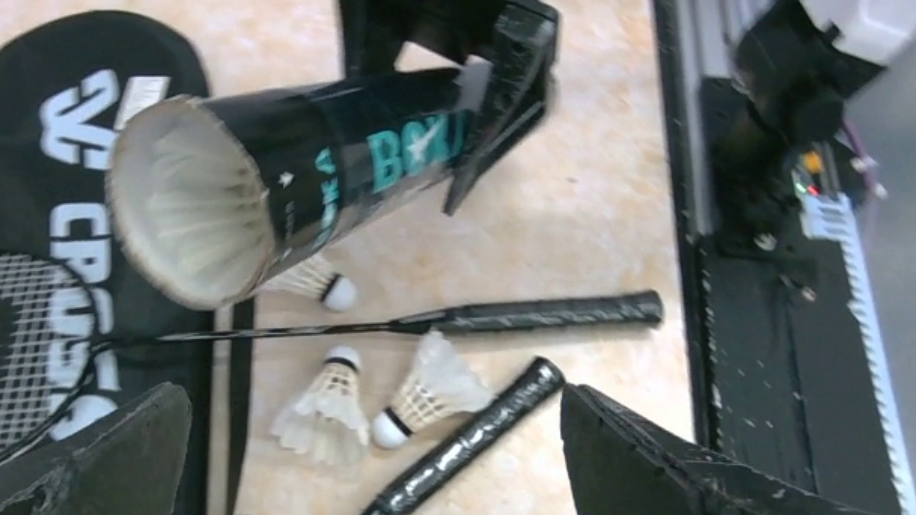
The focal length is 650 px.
Q1. Seen from the wrist camera, if the white feather shuttlecock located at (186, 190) were carried over to a box held by the gripper, which way would the white feather shuttlecock move, left or right?
A. right B. left
A1. A

Q2. If a fog effect that thickens with distance were added to this image, which of the thin black racket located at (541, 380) or the white feather shuttlecock would stay more clearly visible?
A. the thin black racket B. the white feather shuttlecock
A2. B

Q3. If you extend the line from the white feather shuttlecock through the thin black racket beyond the thin black racket, does it keep heading left or right horizontally?
A. right B. left
A3. A

Q4. Counting everything to the gripper's right as seen by the camera, is the thin black racket one of the things counted?
A. no B. yes
A4. B

Q5. If this photo were rotated 180 degrees, which would then sit nearer the bottom edge, the thin black racket or the white feather shuttlecock?
A. the thin black racket B. the white feather shuttlecock
A5. B

